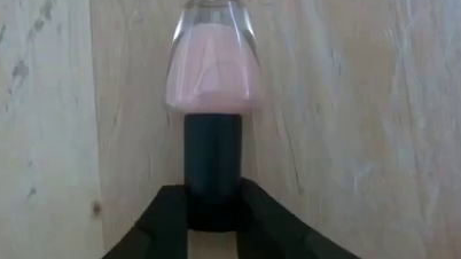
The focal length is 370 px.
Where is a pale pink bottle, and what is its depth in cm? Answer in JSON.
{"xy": [212, 86], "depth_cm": 9.7}
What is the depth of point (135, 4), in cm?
10.7
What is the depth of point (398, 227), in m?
0.102
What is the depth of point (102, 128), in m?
0.106
